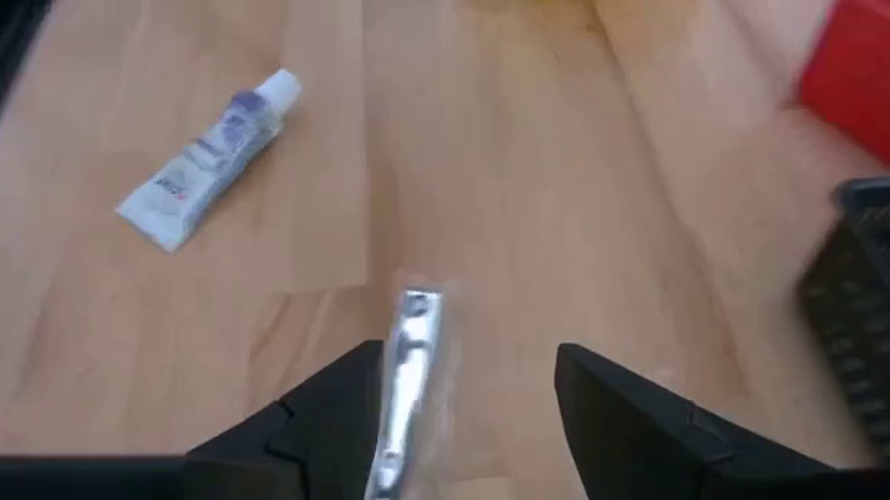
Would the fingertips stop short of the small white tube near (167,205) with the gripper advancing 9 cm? Yes
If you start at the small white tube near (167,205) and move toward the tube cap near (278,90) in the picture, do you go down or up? up
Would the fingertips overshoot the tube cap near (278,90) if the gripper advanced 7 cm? No
